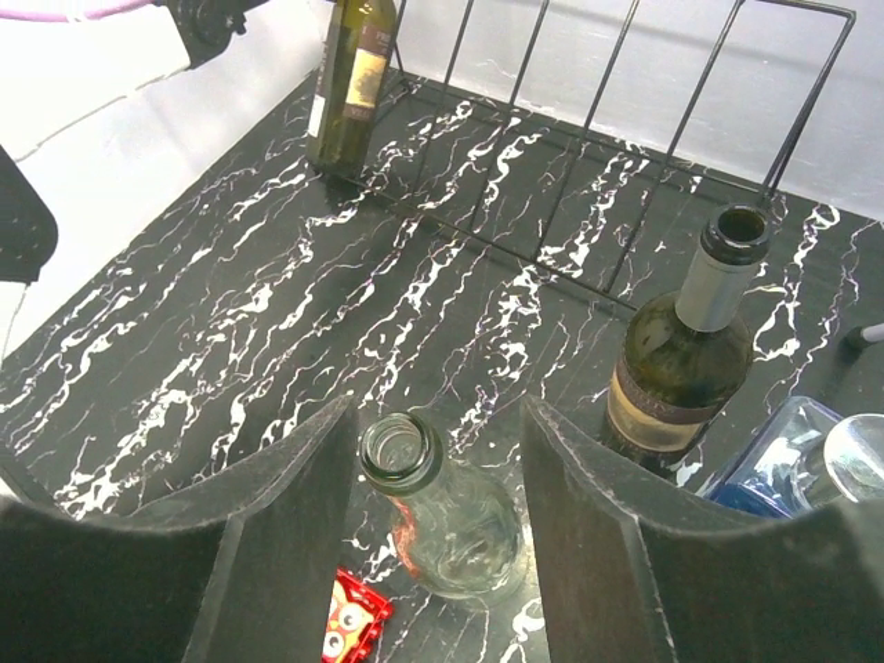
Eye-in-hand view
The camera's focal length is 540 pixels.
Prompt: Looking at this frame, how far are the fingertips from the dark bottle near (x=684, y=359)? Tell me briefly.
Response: That's about 0.204 m.

